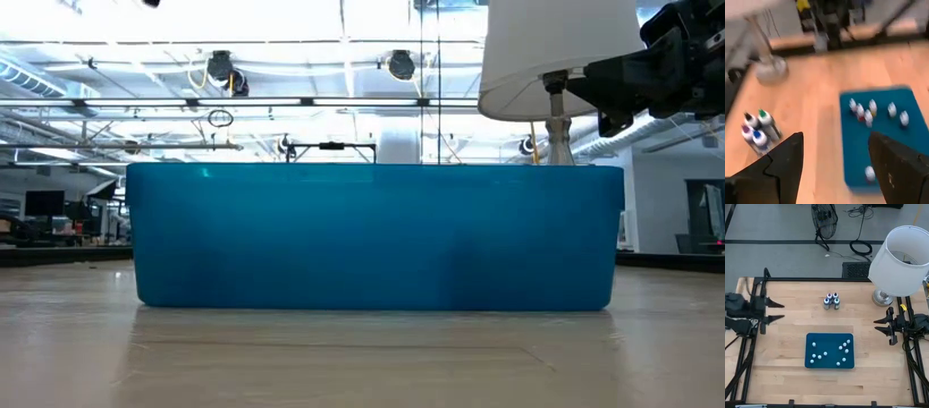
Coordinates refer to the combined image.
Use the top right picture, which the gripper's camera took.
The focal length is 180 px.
Question: What's the 3D distance the tray at [882, 126] to the surface at [894, 57]?
A: 7 inches
B: 12 inches
C: 2 inches
D: 4 inches
Answer: B

Question: Estimate the camera's range to the surface at [849, 90].
A: 89 inches
B: 175 inches
C: 23 inches
D: 45 inches
Answer: C

Question: Tell me the distance from the viewpoint to the surface at [799, 77].
A: 26 inches
B: 41 inches
Answer: A

Question: Need depth of the tray at [882, 126] from the camera.
A: 19 inches
B: 11 inches
Answer: A

Question: Camera distance of the surface at [921, 163]?
A: 3 inches
B: 5 inches
Answer: A

Question: How far back from the lens is the surface at [831, 83]?
A: 24 inches
B: 16 inches
Answer: A

Question: Estimate how far from the lens the surface at [894, 57] is.
A: 12 inches
B: 6 inches
C: 26 inches
Answer: C

Question: Let me know whether the surface at [778, 102] is farther from the camera than 10 inches.
A: No
B: Yes
Answer: B

